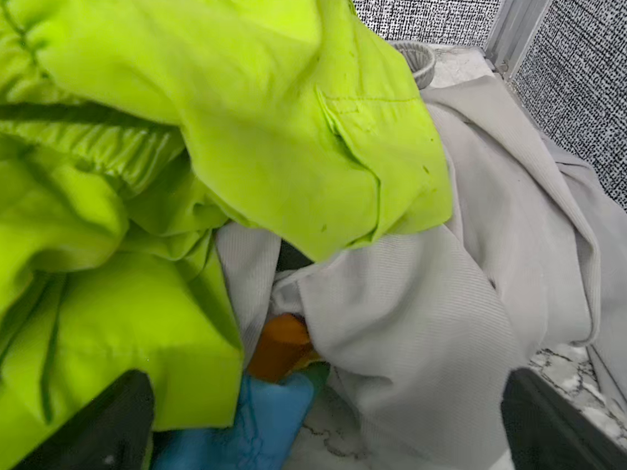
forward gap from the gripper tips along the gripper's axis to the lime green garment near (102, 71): 1.3 cm
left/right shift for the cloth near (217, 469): 3.2 cm to the left
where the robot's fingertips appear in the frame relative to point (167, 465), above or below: above
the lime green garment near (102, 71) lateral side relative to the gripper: left
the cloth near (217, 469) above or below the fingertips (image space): below
